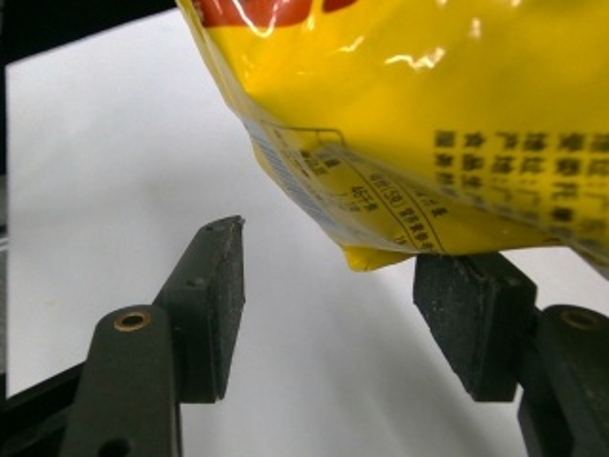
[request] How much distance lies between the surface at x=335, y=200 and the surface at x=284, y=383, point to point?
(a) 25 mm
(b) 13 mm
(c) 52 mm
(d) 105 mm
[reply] d
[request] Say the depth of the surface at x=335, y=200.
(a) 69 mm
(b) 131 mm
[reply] a
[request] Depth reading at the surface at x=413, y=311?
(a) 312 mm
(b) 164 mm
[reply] b
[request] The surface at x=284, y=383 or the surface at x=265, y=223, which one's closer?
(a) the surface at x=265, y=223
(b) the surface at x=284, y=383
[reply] b
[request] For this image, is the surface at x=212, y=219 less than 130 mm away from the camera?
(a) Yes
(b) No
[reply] b
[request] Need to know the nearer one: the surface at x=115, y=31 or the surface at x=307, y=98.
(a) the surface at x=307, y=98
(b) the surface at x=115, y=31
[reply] a
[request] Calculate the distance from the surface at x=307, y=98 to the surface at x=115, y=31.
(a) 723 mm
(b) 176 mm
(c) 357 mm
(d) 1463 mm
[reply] c
